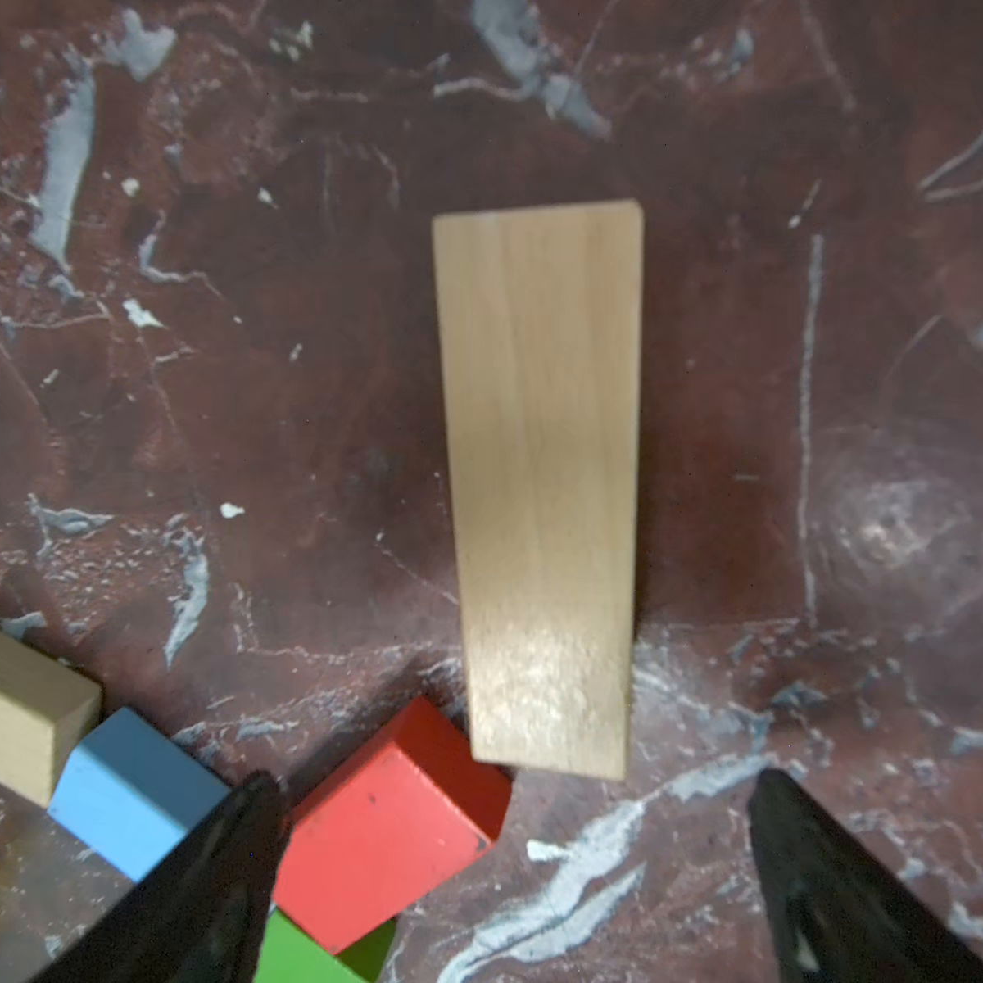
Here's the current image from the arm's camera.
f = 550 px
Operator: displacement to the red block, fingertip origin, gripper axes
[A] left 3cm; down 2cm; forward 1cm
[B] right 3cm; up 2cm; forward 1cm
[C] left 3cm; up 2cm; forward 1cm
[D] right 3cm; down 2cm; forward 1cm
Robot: A
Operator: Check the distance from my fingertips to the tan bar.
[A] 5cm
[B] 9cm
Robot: A
